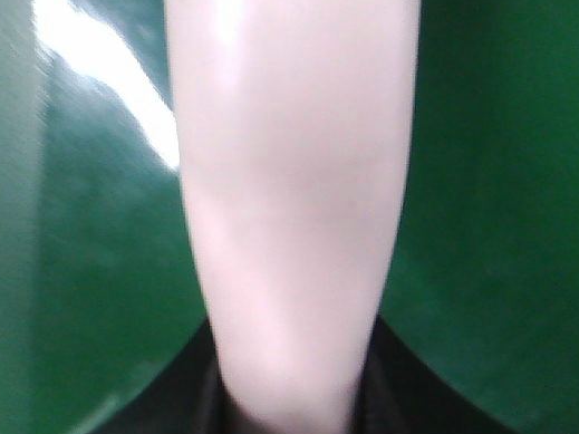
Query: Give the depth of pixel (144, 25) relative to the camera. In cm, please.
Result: roughly 21.7 cm
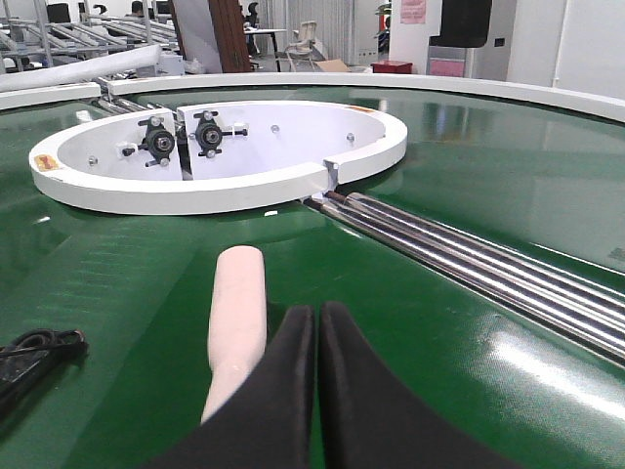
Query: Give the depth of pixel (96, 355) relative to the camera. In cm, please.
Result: roughly 37.7 cm
